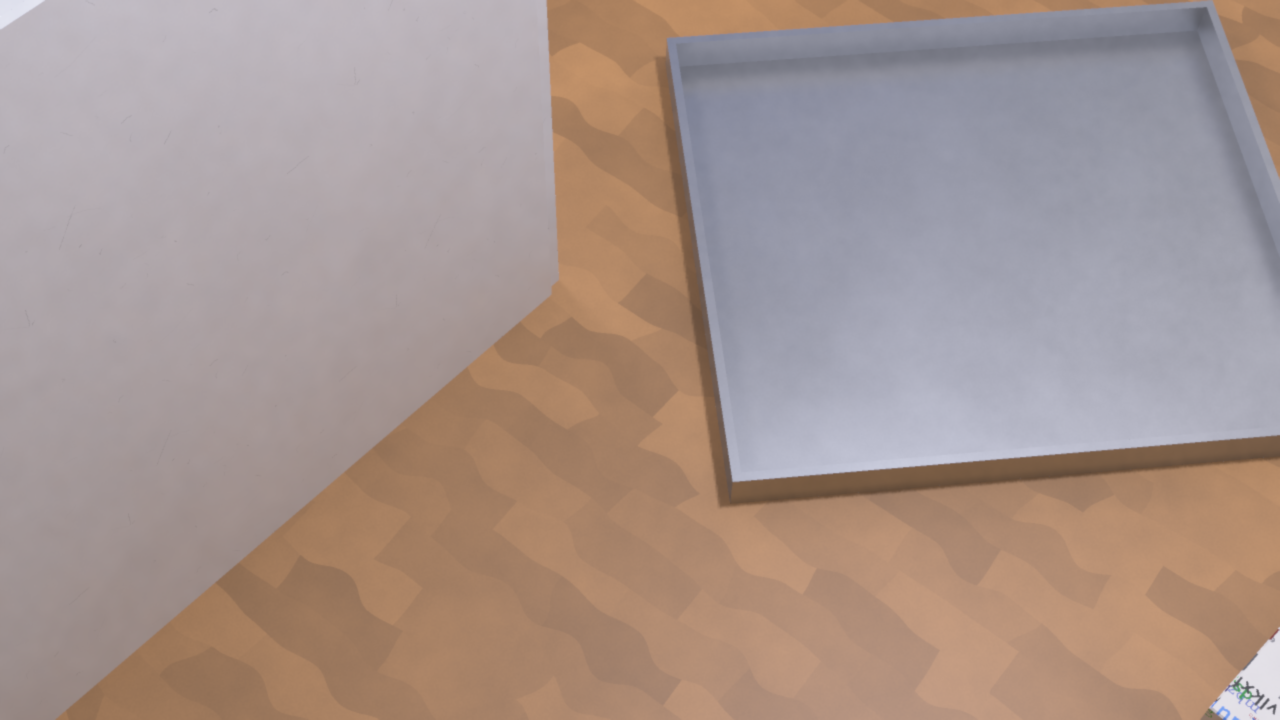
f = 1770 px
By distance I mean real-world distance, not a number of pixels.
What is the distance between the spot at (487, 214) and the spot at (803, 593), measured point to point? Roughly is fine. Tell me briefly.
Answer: I get 22 cm.
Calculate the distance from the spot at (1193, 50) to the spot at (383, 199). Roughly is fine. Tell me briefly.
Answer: Best guess: 49 cm.
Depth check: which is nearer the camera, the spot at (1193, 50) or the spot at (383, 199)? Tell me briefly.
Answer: The spot at (383, 199) is closer to the camera.
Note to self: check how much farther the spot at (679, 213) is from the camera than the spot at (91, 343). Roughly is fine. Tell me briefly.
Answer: Depth difference is 29 cm.
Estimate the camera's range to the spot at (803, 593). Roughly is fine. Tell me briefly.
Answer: It's roughly 79 cm from the lens.
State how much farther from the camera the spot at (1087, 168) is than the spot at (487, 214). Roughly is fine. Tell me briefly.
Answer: Looks like 14 cm.
